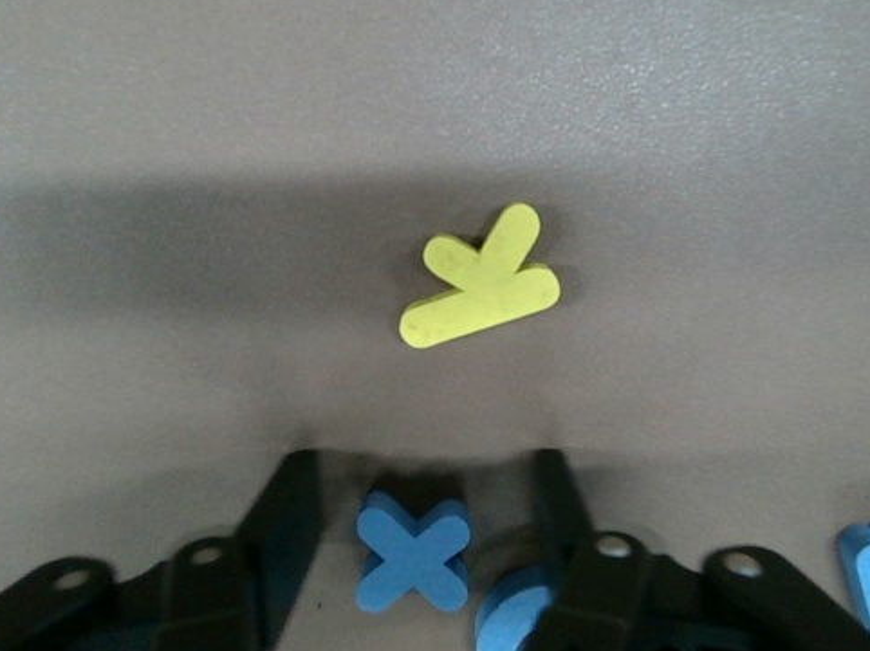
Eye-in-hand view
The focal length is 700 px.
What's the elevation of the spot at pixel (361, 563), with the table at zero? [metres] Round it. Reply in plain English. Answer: Its height is 0.00 m.
